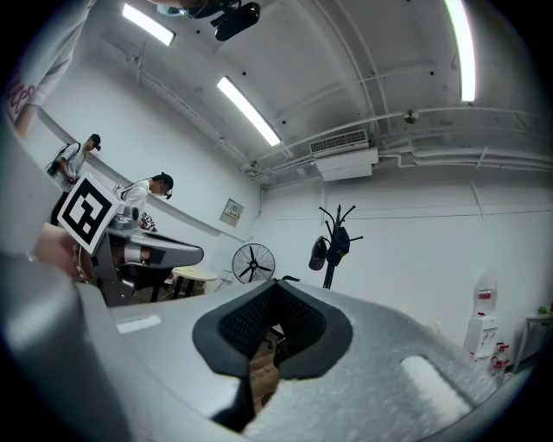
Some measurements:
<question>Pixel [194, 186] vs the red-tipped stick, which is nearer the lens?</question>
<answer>not in frame</answer>
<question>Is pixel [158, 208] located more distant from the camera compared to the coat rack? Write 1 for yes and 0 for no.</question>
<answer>1</answer>
